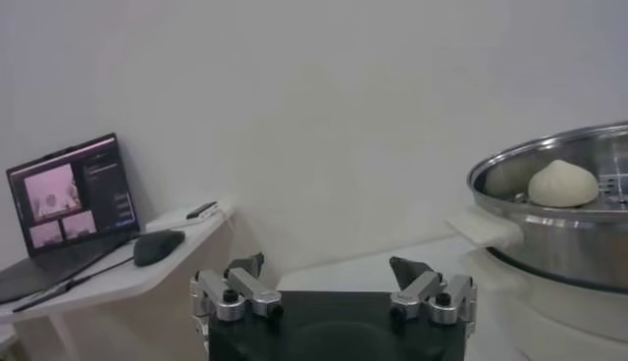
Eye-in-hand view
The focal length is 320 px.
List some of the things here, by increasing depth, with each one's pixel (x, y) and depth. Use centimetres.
- metal steamer pot: [586, 246]; 27.0 cm
- white steamed bun: [562, 183]; 41.4 cm
- black computer mouse: [151, 248]; 54.1 cm
- black laptop: [75, 207]; 81.3 cm

